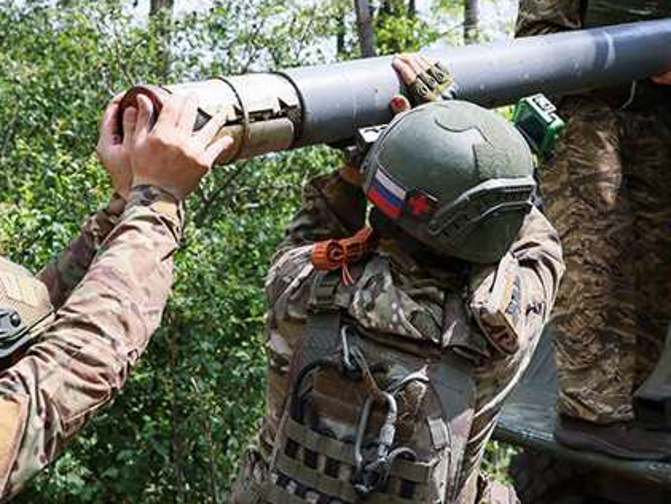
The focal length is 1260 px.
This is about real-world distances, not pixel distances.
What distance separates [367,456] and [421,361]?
220 millimetres

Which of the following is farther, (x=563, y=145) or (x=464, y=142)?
(x=563, y=145)

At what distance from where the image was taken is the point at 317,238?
3.01m

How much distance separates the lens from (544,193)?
4.21 metres

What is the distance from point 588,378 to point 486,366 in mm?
1586

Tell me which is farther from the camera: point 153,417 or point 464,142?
point 153,417

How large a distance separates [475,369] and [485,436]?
0.26m

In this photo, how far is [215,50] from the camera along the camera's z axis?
20.8ft

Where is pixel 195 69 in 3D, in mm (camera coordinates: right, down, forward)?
(-693, -907, 6317)

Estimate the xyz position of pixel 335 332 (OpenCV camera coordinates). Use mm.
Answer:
(2, 166, 2626)

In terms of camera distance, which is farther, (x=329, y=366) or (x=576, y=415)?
(x=576, y=415)

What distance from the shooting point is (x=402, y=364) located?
258 cm

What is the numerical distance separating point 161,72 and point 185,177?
4017mm

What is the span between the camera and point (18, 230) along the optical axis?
16.6 feet

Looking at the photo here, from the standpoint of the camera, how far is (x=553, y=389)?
4689mm

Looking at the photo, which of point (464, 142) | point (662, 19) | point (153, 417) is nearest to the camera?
point (464, 142)

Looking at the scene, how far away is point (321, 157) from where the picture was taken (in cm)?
594

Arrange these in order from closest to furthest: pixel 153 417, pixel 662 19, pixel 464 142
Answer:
1. pixel 464 142
2. pixel 662 19
3. pixel 153 417

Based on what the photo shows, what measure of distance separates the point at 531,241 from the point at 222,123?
77 cm

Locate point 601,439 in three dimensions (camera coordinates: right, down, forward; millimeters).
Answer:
(857, 603, 4038)

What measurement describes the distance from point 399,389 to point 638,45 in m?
1.64

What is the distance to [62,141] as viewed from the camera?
269 inches

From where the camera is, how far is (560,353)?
4193 millimetres
